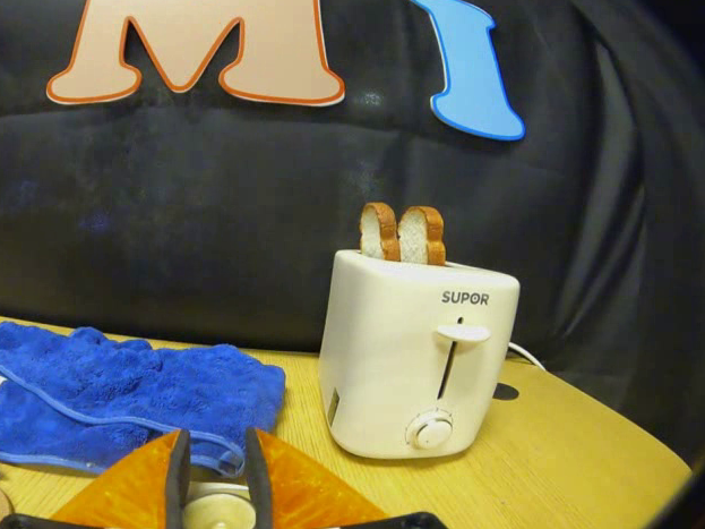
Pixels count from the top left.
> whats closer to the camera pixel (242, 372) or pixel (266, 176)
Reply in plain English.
Pixel (242, 372) sits closer.
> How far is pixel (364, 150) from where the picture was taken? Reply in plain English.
Pixel (364, 150) sits about 0.439m away.
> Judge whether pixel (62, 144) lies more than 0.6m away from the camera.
no
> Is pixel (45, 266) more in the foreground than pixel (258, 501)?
no
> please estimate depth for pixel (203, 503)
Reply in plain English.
0.091m or so.
